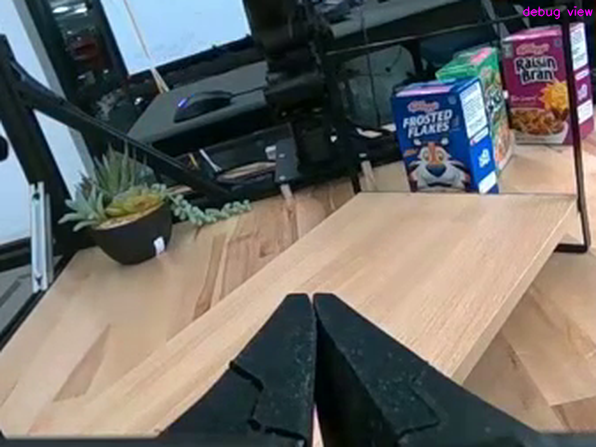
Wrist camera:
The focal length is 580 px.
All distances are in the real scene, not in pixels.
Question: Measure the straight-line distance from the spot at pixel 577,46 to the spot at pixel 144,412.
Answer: ~0.378 m.

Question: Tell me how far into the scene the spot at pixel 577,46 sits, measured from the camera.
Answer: ~0.413 m.

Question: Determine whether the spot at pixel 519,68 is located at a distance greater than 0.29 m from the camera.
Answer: Yes.

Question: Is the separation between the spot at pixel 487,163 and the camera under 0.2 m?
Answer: No.

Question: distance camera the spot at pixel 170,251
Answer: ~0.685 m.

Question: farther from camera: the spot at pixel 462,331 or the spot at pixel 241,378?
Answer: The spot at pixel 462,331.

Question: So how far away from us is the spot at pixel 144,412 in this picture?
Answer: ~0.336 m.

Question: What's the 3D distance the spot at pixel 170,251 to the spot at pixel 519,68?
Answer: ~0.432 m.

